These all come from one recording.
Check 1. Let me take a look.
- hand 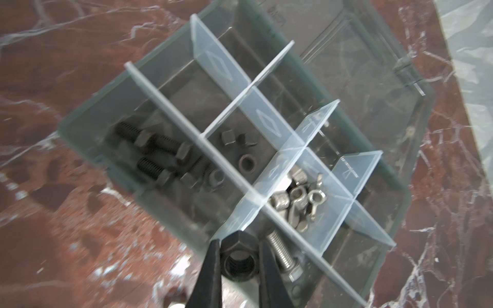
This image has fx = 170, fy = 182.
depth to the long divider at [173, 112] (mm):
131
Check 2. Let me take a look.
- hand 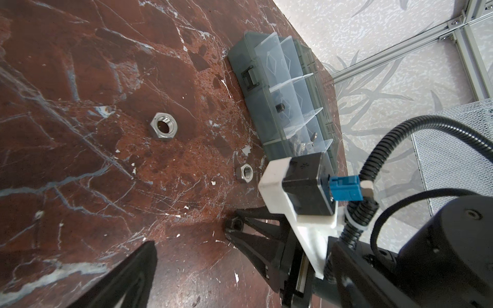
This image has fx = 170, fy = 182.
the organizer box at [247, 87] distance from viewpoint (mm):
263
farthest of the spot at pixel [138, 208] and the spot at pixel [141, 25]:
spot at pixel [141, 25]
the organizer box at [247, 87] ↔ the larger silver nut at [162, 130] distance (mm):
142
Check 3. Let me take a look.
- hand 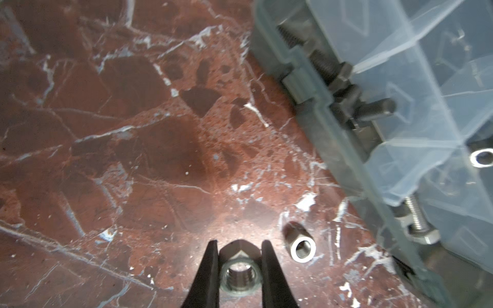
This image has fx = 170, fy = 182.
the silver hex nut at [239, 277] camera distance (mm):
92
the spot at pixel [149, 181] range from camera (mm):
142
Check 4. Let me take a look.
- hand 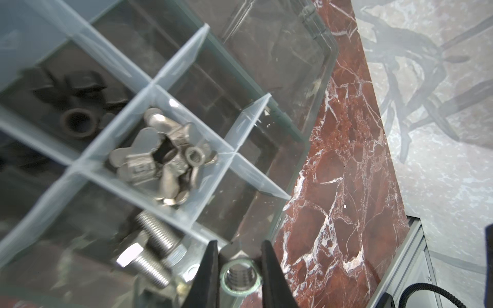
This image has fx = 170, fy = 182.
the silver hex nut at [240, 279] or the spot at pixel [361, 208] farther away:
spot at pixel [361, 208]
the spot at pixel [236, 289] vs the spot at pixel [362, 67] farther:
spot at pixel [362, 67]
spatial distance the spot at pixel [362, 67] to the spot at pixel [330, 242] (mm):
329
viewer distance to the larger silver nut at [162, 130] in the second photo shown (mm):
178
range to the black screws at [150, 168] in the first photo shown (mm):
161
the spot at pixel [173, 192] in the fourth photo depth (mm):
146
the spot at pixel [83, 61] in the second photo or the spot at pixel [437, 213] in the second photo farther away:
spot at pixel [83, 61] in the second photo
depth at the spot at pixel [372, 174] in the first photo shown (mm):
229
